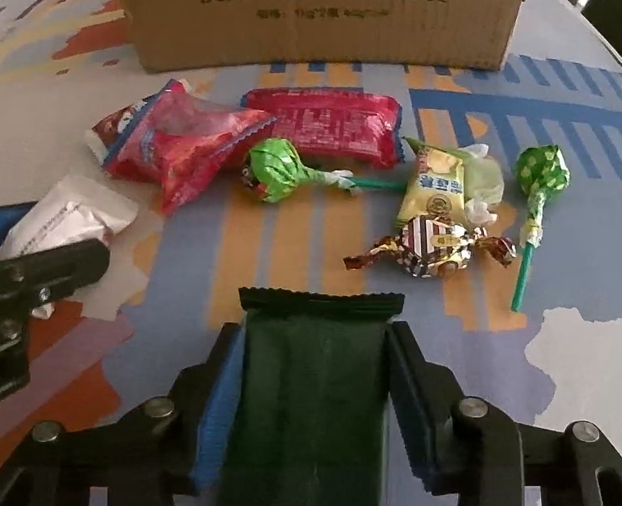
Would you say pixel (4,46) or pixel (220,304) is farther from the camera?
Pixel (4,46)
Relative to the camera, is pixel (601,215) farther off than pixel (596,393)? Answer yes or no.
Yes
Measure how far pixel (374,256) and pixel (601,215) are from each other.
About 11.6 centimetres
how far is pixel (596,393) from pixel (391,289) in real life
About 9.0 centimetres
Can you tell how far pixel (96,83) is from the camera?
About 22.9 centimetres
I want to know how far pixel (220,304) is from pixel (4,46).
About 45.3 centimetres
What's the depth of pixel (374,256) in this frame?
About 13.9 centimetres
